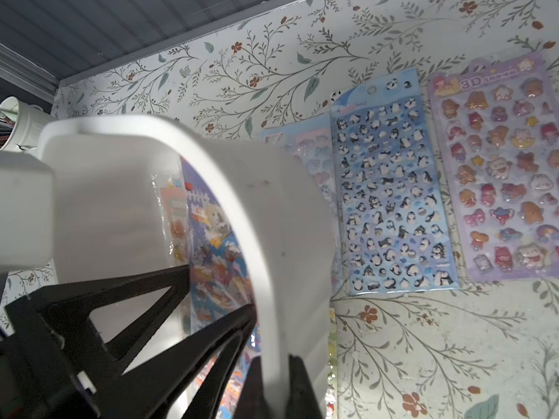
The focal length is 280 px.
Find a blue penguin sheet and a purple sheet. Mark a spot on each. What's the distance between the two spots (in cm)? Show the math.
Blue penguin sheet: at (392, 193), depth: about 29.1 cm
Purple sheet: at (518, 170), depth: about 25.0 cm
Difference across the image: about 9.8 cm
Depth difference = 29.1 - 25.0 = 4.1 cm
Distance = sqrt(difference across the image^2 + depth difference^2) = sqrt(9.8^2 + 4.1^2) = 10.6 cm
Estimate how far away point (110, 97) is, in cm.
54.7
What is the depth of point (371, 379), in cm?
26.2
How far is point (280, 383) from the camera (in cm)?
7.2
